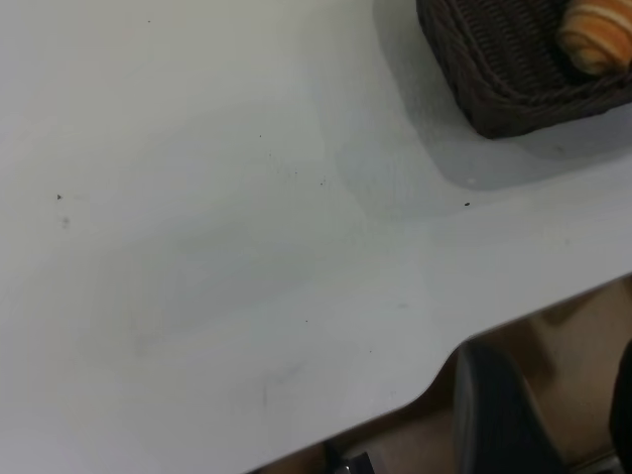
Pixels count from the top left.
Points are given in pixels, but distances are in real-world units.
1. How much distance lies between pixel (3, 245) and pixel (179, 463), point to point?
That's roughly 20.2 cm.
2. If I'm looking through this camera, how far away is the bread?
It's roughly 41.3 cm from the lens.
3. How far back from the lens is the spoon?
This image doesn't seem to have a spoon in it.
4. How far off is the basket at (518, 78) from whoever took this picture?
Estimated at 46.5 cm.
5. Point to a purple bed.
I'd need a view that shows the purple bed, and this one doesn't.
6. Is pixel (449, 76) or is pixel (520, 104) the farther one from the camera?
Pixel (449, 76) sits farther back.
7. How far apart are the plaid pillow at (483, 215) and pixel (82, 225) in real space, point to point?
This photo doesn't show any plaid pillow.
